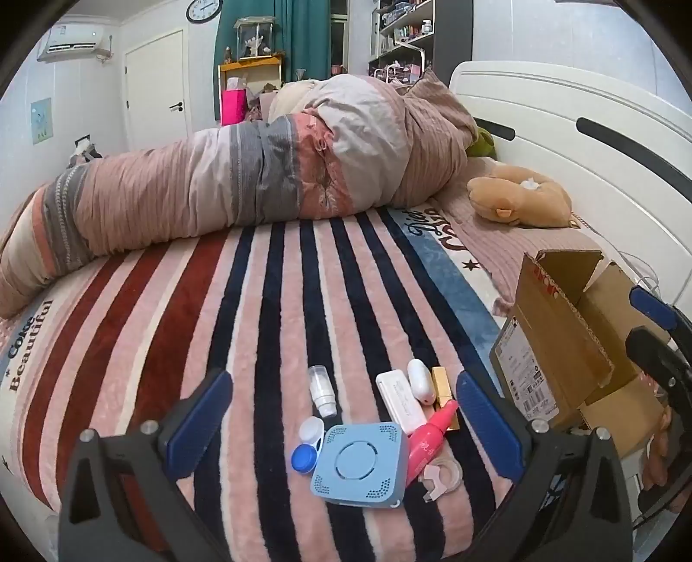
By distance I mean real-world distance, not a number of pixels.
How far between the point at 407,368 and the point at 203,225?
50.9cm

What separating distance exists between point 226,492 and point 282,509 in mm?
60

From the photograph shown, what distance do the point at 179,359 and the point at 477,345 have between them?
42.5cm

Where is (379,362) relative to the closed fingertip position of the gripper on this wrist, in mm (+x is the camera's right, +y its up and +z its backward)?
(45, -54, -197)

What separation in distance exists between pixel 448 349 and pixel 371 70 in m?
2.85

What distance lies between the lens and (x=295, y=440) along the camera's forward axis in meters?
0.24

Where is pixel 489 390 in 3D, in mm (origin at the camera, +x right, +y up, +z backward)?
(56, -38, -87)

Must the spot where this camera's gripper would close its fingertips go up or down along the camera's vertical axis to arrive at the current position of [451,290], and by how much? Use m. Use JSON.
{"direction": "up", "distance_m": 0.038}

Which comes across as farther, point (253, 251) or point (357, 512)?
point (253, 251)

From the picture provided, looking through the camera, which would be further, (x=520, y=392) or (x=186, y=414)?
(x=520, y=392)

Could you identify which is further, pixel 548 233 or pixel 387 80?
pixel 387 80

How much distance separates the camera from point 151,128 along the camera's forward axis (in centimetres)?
199.1

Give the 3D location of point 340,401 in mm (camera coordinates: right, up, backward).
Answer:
(-5, -125, -284)

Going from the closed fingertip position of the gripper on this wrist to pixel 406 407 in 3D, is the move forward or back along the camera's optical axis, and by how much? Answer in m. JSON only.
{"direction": "forward", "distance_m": 0.135}

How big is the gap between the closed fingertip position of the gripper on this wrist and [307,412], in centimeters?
17.7

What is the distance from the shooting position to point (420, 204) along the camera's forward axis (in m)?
0.72

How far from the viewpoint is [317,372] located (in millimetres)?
294

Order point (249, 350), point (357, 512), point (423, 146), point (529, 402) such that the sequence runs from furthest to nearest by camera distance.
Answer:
point (423, 146) → point (249, 350) → point (529, 402) → point (357, 512)

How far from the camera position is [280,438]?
0.24m

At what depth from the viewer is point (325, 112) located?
0.50 m

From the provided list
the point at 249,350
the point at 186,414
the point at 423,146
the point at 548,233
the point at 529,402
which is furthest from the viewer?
the point at 423,146

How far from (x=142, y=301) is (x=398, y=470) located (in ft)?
1.58

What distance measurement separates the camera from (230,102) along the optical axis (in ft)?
5.98

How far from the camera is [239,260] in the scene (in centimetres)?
49.3

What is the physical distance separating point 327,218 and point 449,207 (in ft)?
1.07

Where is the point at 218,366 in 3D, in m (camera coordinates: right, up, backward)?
(-0.164, -0.096, -0.307)

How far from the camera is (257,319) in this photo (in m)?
0.38
